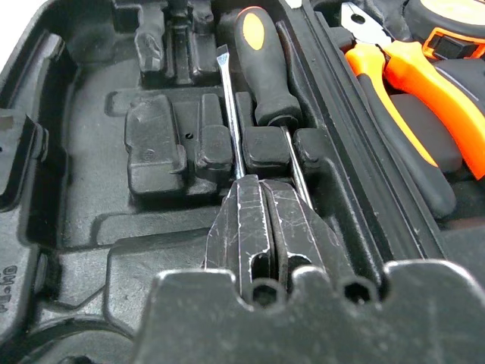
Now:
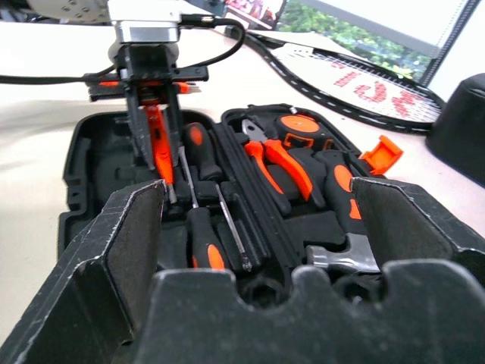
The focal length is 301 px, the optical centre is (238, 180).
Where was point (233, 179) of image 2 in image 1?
[323, 124]
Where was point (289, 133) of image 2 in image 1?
[437, 29]
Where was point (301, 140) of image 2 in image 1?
[465, 43]
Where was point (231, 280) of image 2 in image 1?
on the gripper
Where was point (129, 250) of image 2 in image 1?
on the gripper
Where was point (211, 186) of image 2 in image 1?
[275, 140]
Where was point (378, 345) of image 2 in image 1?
on the gripper
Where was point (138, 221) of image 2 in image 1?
on the gripper
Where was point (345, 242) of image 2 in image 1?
out of view
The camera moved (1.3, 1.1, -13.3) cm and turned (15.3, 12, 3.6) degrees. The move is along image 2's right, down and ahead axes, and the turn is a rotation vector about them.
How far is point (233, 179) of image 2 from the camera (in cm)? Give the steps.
In image 1: (323, 124)
Lens distortion: small
Corrected for the turn = (323, 124) rotated by (-15.3, -12, -3.6) degrees = (256, 203)
Disparity in y = 203 − 179 = 24 px
Pixels from centre = 203 − 180 = 23 px
Depth = (focal length × move down − pixels from centre × move ahead) ÷ disparity = (301 × 1.1 − 23 × (-13.3)) ÷ 24 = (331.1 − (-305.9)) ÷ 24 = 637 ÷ 24 = 26.5 cm
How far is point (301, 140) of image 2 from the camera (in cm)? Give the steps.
In image 1: (465, 43)
Lens distortion: small
Corrected for the turn = (465, 43) rotated by (-15.3, -12, -3.6) degrees = (361, 132)
Disparity in x = 361 − 301 = 60 px
Pixels from centre = 361 − 238 = 123 px
Depth = (focal length × move right − pixels from centre × move ahead) ÷ disparity = (301 × 1.3 − 123 × (-13.3)) ÷ 60 = (391.3 − (-1635.9)) ÷ 60 = 2027.2 ÷ 60 = 33.8 cm
